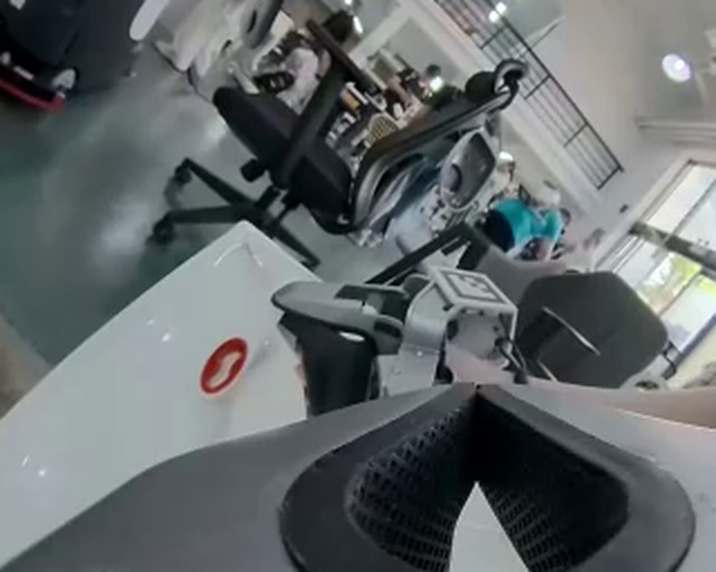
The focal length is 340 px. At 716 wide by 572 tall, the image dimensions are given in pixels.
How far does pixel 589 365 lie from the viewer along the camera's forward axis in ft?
2.617

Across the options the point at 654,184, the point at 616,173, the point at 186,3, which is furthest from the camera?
the point at 616,173

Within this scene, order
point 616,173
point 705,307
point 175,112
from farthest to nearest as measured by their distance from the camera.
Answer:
point 616,173
point 705,307
point 175,112

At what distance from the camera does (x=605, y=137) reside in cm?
476.6

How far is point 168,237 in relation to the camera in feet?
3.319

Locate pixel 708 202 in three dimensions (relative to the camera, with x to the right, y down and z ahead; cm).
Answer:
(538.0, -110.7, 334.2)

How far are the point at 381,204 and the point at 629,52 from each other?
21.772 feet

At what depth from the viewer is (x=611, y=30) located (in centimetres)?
372.1

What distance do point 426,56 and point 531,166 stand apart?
9.060 ft

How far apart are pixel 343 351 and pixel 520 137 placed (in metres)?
6.101

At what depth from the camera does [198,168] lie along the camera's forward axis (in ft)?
3.979

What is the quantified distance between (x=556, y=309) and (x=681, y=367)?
3.975 metres

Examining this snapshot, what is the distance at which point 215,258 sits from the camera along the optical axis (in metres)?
0.342

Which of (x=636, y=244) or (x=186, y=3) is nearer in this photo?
(x=186, y=3)

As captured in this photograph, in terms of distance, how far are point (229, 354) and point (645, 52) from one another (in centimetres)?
747.4

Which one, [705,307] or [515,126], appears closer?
[705,307]

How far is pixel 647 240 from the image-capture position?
4200mm

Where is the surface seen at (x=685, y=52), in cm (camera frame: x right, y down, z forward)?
(549.9, -400.5, 312.8)

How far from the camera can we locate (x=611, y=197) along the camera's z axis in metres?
4.922

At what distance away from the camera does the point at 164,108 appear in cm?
147.2

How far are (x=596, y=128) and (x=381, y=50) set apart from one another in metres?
4.286

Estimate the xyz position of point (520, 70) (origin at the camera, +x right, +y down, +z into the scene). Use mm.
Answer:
(487, -691, 851)

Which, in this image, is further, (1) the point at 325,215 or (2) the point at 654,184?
(2) the point at 654,184
